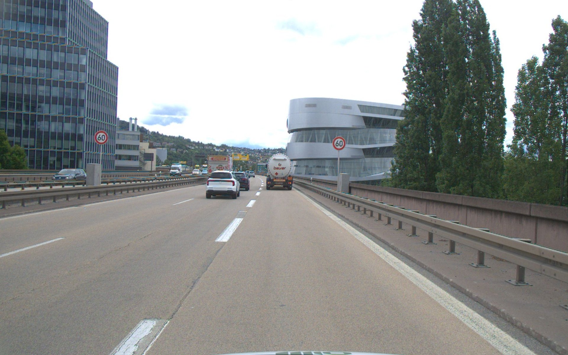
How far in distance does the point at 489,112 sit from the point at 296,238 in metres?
28.9

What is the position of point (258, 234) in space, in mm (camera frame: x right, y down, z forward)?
(-809, 1496, 12610)

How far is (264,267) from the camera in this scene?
799cm

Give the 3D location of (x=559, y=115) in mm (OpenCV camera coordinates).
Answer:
(15056, -3120, 26555)

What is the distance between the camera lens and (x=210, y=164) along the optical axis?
2331 inches

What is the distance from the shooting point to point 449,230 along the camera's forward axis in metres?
8.69

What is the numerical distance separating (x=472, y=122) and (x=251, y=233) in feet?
91.2

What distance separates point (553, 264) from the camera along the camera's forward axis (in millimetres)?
5481

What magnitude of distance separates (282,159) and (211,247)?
35.0 meters

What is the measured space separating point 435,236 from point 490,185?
89.8 ft

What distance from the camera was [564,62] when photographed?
1025 inches

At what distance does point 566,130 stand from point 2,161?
6012cm

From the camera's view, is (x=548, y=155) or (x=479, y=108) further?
(x=479, y=108)

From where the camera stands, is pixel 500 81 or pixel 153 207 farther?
pixel 500 81

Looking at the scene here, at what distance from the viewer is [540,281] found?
6.83 metres

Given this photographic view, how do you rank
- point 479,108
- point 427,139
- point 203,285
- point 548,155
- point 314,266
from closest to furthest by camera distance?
1. point 203,285
2. point 314,266
3. point 548,155
4. point 479,108
5. point 427,139

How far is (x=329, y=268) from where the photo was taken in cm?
802

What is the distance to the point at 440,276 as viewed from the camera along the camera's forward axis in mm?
7437

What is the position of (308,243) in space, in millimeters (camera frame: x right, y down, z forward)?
(457, 1510, 10982)

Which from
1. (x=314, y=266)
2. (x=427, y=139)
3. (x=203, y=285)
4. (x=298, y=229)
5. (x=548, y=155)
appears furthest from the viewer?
(x=427, y=139)

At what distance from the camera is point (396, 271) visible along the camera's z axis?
25.8 ft

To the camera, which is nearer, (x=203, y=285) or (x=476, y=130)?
(x=203, y=285)

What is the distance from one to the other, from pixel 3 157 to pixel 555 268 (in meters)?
65.8
